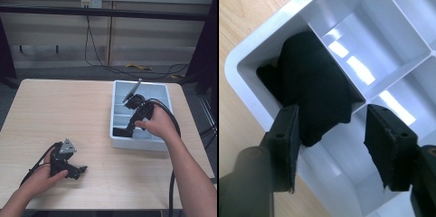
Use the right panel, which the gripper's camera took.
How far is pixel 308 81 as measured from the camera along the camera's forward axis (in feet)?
0.47

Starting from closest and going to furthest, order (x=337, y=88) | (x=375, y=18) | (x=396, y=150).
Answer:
1. (x=396, y=150)
2. (x=337, y=88)
3. (x=375, y=18)

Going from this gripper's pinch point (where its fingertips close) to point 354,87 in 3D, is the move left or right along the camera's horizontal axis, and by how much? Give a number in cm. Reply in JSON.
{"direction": "right", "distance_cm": 1.9}

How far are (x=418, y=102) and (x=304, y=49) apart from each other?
0.422ft

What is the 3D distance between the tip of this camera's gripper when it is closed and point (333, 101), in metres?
0.03

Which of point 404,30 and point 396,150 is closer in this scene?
point 396,150

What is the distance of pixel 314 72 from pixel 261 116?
1.93 inches

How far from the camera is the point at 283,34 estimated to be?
0.13 metres

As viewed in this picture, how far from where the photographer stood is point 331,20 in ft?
0.57

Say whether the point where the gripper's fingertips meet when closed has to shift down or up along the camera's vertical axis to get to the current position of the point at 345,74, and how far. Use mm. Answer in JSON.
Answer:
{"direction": "up", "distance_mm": 33}

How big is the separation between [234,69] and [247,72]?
0.57 inches

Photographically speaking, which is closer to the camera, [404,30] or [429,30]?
[404,30]

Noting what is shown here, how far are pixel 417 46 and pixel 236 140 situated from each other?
19.6cm

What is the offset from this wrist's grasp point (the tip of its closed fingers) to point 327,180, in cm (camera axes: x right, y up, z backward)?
(-0.2, -4.6, -3.2)

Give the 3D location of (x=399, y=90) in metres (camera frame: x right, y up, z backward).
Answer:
(0.072, 0.018, -0.202)

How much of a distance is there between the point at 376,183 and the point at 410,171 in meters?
0.12

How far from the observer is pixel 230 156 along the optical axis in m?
0.21

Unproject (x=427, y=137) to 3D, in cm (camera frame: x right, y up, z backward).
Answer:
(10.0, -2.9, -20.2)

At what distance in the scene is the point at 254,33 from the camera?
4.78 inches

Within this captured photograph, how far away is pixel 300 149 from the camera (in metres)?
0.13

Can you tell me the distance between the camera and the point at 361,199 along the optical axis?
180 mm

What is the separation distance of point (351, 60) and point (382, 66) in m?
0.03

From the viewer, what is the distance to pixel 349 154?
207 mm

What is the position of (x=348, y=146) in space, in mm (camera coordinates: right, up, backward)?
(22, -40, -207)

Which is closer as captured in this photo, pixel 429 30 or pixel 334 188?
pixel 334 188

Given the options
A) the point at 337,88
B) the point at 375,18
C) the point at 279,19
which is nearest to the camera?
the point at 279,19

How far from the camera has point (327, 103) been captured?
13.8cm
